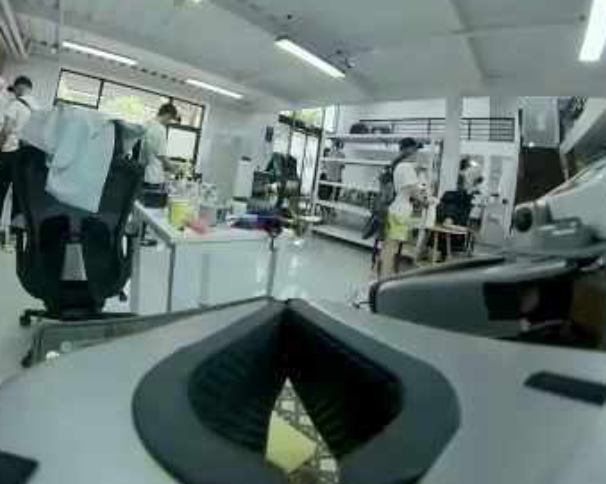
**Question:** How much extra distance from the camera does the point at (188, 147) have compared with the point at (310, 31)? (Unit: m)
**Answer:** ~2.03 meters

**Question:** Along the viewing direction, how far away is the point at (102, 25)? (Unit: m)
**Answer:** ~2.32 meters

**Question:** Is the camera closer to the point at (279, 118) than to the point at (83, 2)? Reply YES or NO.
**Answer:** NO

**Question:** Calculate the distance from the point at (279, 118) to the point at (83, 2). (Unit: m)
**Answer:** ~3.52 meters

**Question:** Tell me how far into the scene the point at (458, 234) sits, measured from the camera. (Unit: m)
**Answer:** ~2.80 meters

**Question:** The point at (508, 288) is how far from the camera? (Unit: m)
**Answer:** ~0.12 meters

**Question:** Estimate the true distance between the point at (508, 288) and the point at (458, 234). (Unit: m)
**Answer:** ~3.12 meters

